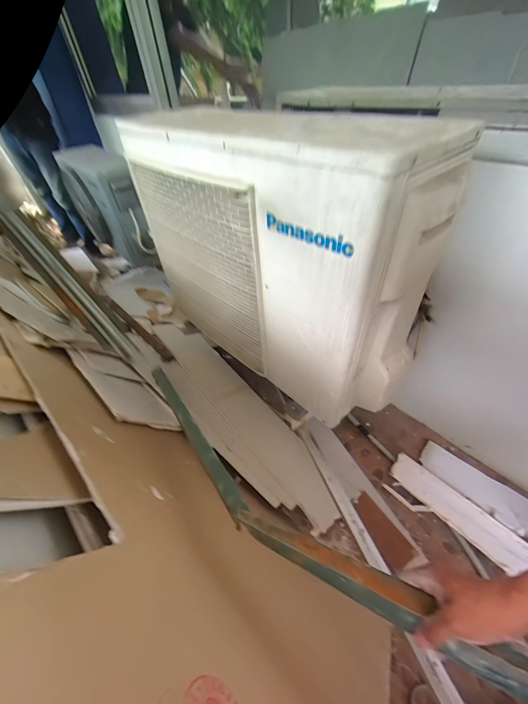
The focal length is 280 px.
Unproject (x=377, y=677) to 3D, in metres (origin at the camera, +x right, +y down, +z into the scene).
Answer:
(0.211, 0.605, 0.518)

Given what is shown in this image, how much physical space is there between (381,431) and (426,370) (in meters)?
0.300

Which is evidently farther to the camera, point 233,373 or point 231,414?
point 233,373

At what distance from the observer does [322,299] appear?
0.555 metres

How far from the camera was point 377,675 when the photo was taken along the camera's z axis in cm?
52.1

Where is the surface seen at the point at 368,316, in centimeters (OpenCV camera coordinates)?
(20.6, -7.1, 55.0)

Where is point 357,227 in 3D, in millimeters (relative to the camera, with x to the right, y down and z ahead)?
(141, -188, 420)

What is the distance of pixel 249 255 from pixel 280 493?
722mm

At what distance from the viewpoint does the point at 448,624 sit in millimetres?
339

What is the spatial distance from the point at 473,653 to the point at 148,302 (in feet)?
5.383

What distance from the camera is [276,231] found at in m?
0.549

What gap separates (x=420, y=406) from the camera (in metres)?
1.070

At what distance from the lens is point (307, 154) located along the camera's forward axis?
416 millimetres

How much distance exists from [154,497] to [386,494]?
76.5 centimetres

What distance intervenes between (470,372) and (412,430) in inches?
12.85

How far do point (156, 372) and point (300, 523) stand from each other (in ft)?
2.332

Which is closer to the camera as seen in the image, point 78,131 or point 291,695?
point 291,695

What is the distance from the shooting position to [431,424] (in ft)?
3.556

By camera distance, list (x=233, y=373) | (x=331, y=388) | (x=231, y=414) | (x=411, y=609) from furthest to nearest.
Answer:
(x=233, y=373) → (x=231, y=414) → (x=331, y=388) → (x=411, y=609)

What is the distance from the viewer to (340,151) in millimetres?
384

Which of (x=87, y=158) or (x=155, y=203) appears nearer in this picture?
(x=155, y=203)

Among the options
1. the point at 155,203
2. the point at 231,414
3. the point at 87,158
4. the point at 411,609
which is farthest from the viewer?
the point at 87,158

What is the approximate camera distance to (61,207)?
2.063 m
